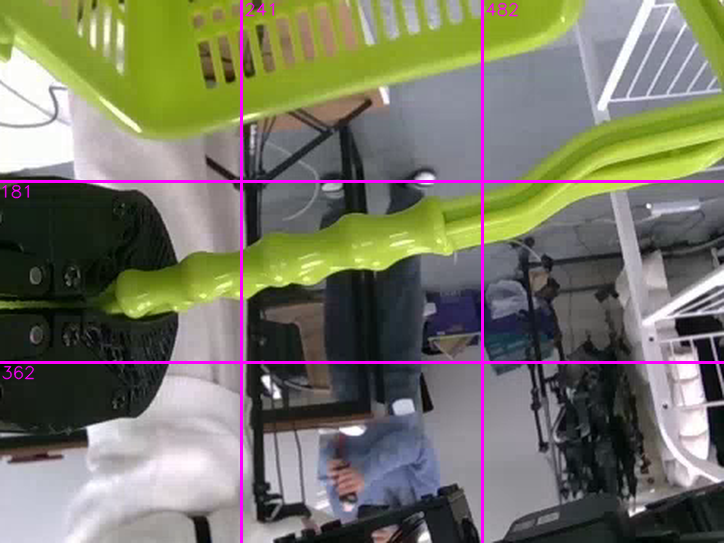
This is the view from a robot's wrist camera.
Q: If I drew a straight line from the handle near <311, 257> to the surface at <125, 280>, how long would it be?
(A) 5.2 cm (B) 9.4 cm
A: (A)
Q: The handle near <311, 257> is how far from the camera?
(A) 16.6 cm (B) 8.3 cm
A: (A)
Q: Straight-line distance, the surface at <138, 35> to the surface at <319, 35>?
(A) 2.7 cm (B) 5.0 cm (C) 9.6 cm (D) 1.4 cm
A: (C)
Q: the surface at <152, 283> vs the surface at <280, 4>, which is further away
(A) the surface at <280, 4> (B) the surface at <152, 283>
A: (A)
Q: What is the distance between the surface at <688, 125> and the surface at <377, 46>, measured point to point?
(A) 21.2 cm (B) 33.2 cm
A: (A)
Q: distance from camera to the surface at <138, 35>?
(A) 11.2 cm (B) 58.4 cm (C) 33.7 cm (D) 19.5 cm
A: (C)
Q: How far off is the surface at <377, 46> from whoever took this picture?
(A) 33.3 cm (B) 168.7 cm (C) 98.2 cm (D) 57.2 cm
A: (A)
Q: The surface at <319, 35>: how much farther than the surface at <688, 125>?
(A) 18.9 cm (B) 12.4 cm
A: (A)
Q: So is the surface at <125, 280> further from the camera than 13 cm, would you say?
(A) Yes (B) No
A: (A)
